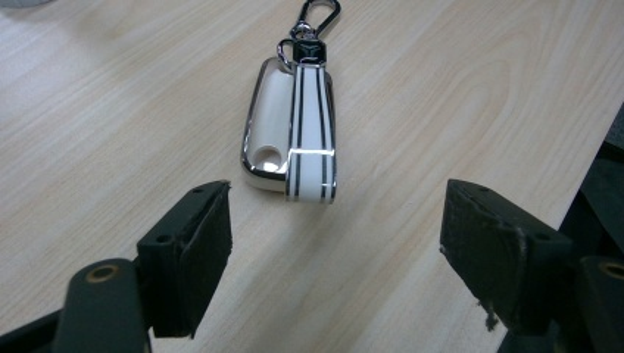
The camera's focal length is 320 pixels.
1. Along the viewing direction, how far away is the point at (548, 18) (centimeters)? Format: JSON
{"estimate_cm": 20.0}
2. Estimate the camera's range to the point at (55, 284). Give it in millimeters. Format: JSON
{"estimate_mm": 121}
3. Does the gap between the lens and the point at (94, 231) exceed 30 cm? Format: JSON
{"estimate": false}
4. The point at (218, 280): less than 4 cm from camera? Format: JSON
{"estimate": false}
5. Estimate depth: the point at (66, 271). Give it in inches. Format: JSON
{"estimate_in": 4.8}
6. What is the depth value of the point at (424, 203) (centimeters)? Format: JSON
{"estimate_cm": 14.1}
